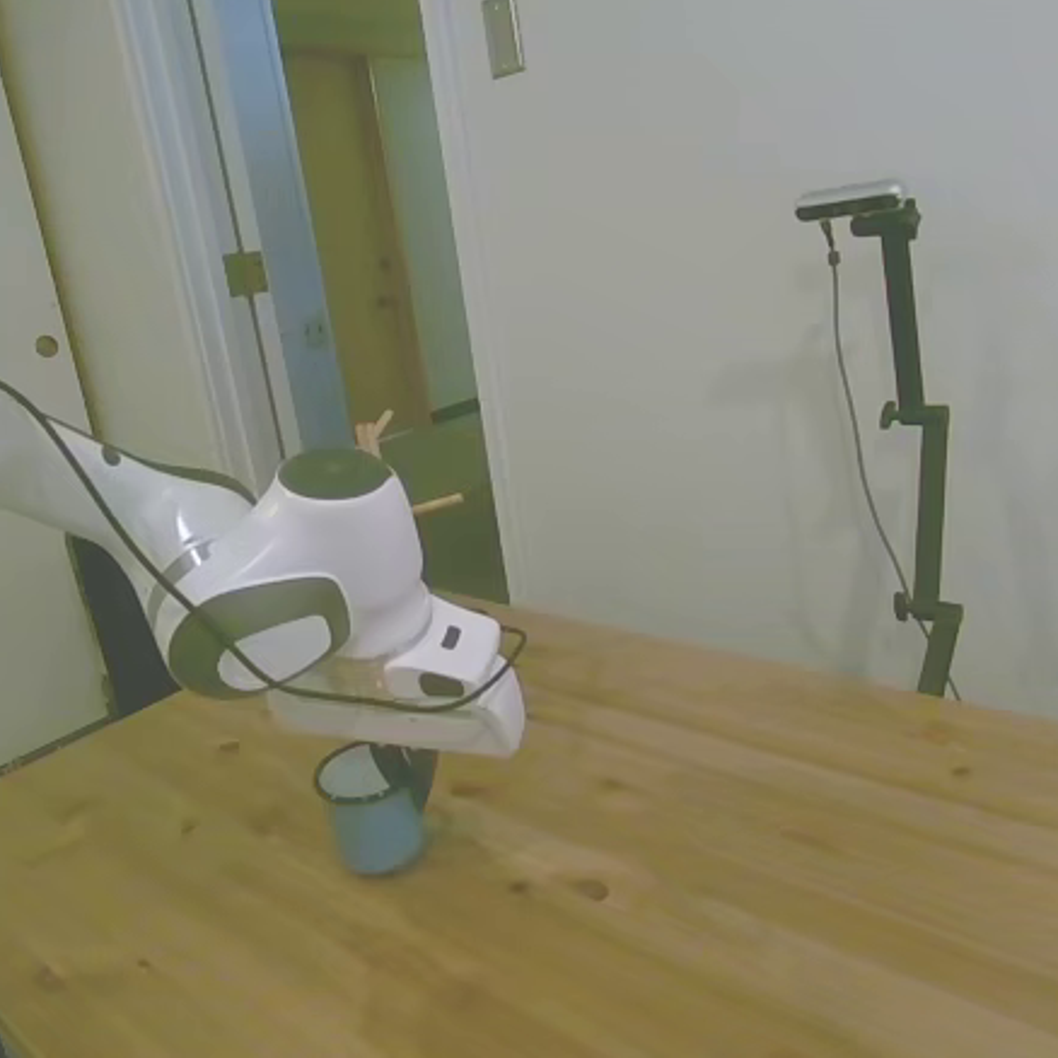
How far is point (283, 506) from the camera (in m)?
0.582
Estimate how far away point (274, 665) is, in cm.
58.3
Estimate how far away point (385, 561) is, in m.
0.607
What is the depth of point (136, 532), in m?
0.630
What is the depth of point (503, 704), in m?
0.682
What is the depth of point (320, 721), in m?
0.737
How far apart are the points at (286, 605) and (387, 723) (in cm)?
18.9
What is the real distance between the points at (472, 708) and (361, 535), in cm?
18.0
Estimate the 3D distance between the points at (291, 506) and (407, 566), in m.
0.088
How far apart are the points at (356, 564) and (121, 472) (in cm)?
16.4
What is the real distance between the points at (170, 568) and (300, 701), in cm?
18.5
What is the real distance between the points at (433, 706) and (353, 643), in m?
0.099
